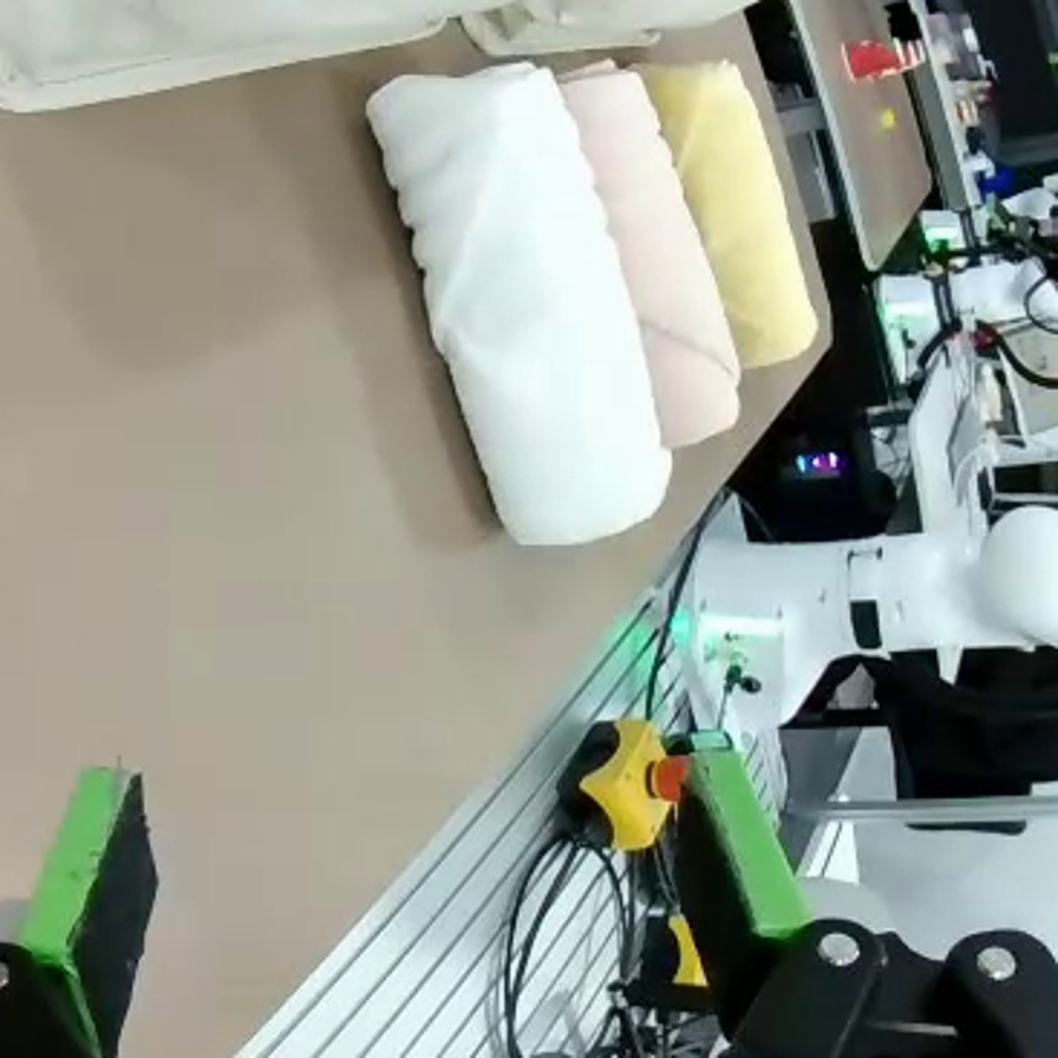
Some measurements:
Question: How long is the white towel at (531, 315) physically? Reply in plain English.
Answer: End to end, the white towel at (531, 315) spans about 7.9 inches.

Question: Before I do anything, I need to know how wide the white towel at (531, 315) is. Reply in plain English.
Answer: The real-world width of the white towel at (531, 315) is close to 3.3 inches.

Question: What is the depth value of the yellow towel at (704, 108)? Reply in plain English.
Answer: The yellow towel at (704, 108) appears at a camera distance of 25.0 inches.

